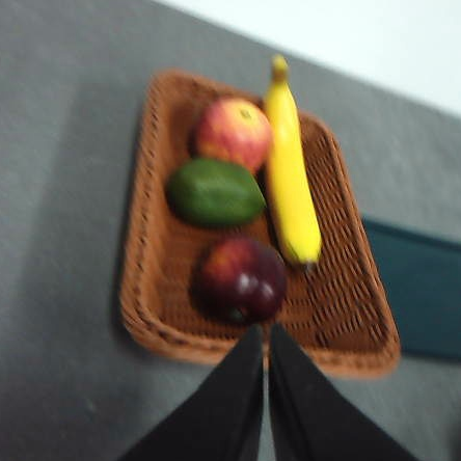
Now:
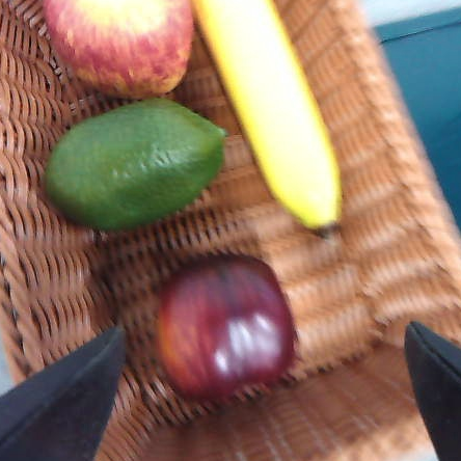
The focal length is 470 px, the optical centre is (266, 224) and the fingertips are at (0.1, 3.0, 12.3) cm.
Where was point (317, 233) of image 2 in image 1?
[301, 267]
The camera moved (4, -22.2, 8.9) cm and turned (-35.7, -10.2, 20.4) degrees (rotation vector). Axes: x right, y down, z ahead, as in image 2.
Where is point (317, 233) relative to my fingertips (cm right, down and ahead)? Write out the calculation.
Same point in image 1: (301, 267)
Lens distortion: small
Without the rotation = (301, 267) rotated by (35.7, 10.2, -20.4) degrees = (357, -88)
Shift in y = -88 − 233 = -321 px
Pixels from centre = -88 − 224 = -312 px
Depth = (focal length × move down − pixels from centre × move ahead) / shift = (470 × (-22.2) − (-312) × 8.9) / (-321) = (-10434 − (-2776.8)) / (-321) = -7657.2 / (-321) = 23.9 cm
Right of the camera = (x − centre x) × depth / focal length = (317 − 266) × 23.9 / 470 = 2.6 cm
Down from the camera = (y − centre y) × depth / focal length = (233 − 224) × 23.9 / 470 = 0.5 cm
Offset = (right, down, depth) − fingertips = (2.6, 0.5, 23.9) − (0.1, 3.0, 12.3) = (2.5, -2.5, 11.6) cm
Would the fingertips close on that exact spot? no
